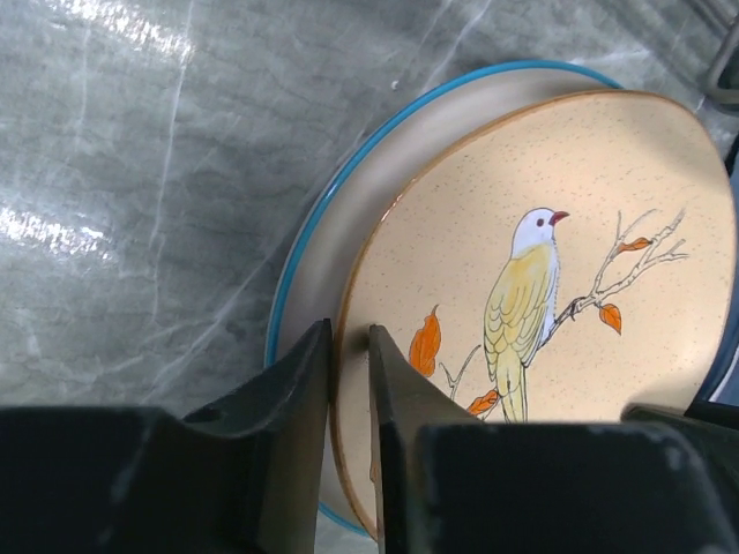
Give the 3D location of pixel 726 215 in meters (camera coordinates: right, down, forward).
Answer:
(0.160, -0.029, 0.199)

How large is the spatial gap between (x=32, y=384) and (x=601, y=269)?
0.688ft

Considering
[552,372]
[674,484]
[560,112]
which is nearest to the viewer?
[674,484]

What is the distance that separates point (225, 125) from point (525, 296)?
0.408 feet

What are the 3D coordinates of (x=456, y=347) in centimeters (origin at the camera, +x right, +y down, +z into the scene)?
(3.3, 2.5, 16.9)

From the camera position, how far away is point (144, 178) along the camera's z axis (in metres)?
0.132

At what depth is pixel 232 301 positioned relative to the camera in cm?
15.5

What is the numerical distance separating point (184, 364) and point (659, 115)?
0.632 ft

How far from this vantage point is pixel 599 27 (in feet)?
0.596

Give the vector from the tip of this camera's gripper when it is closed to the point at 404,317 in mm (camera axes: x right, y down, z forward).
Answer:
(18, -5, 4)

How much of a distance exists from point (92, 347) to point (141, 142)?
6.6cm

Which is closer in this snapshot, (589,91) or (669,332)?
(589,91)

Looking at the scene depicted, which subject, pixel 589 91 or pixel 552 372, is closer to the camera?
pixel 589 91

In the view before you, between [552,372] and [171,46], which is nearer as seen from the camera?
[171,46]

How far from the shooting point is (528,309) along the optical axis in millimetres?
179

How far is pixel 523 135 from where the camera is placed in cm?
14.7

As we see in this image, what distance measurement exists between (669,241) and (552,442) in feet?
0.668

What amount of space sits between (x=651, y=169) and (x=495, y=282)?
78mm

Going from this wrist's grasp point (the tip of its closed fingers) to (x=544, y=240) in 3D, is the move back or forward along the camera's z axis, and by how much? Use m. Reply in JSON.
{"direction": "forward", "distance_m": 0.022}

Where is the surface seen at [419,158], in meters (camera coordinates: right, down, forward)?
(0.017, -0.039, 0.146)

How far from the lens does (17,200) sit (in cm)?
12.1

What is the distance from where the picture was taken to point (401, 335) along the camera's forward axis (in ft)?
0.509

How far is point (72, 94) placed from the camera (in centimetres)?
11.9

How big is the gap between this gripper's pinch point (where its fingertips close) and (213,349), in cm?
4.9

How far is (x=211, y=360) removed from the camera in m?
0.158

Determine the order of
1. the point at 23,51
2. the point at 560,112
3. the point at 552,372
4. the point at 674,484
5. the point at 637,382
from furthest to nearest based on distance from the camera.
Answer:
the point at 637,382 > the point at 552,372 > the point at 560,112 > the point at 23,51 > the point at 674,484

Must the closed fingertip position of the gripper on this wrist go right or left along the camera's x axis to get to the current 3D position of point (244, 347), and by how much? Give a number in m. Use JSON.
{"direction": "left", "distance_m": 0.038}
